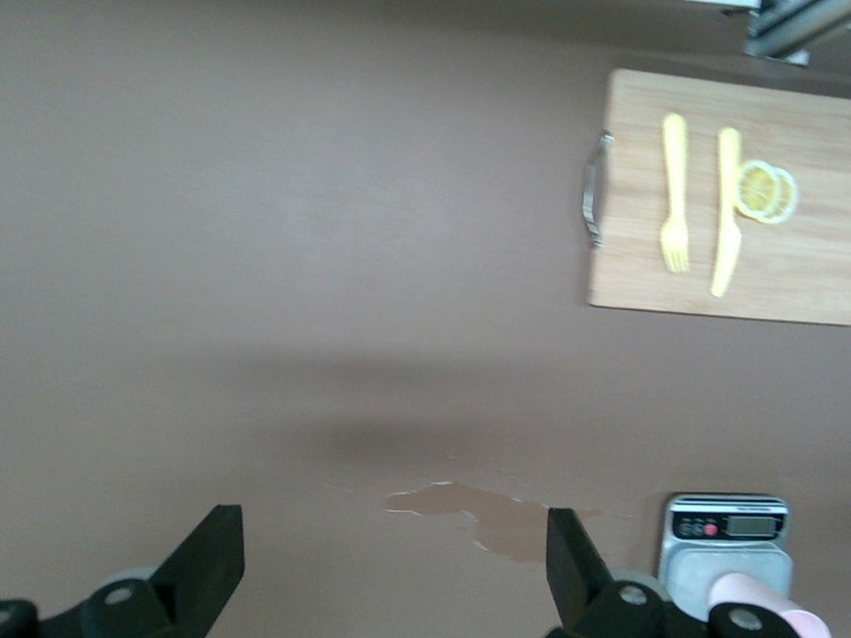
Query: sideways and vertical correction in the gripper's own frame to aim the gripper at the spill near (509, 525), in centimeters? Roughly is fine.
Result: Go 10 centimeters right and 19 centimeters down.
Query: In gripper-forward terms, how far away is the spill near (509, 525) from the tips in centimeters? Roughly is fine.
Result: The spill near (509, 525): 38 centimeters.
